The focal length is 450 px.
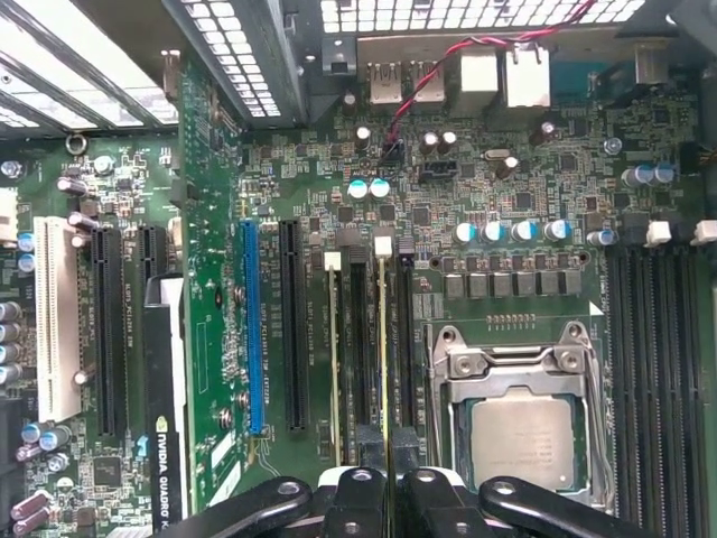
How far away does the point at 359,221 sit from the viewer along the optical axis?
19.8 centimetres

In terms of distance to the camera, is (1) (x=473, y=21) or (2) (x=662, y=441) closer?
(1) (x=473, y=21)

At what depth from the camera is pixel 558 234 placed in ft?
0.619

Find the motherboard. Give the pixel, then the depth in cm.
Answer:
[504, 201], 19.8 cm

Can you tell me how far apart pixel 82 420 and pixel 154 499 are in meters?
0.094

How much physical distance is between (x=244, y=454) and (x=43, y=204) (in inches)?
5.65

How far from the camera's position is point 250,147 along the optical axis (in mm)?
199

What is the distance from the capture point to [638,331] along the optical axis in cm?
19.6

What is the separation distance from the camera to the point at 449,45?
169 mm

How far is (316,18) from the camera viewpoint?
0.499ft

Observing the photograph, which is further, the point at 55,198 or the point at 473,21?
the point at 55,198

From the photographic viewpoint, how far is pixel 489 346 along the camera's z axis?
0.644ft

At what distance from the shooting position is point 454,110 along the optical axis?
0.189 meters

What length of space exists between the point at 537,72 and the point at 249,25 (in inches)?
4.36

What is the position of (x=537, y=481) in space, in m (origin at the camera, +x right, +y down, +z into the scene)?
(0.078, 0.089, 0.190)

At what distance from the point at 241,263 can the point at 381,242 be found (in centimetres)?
5.8

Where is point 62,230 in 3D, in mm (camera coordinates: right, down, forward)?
(-126, -19, 188)

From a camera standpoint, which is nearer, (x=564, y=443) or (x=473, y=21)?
(x=473, y=21)

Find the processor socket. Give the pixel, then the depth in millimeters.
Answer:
(520, 432), 189 millimeters
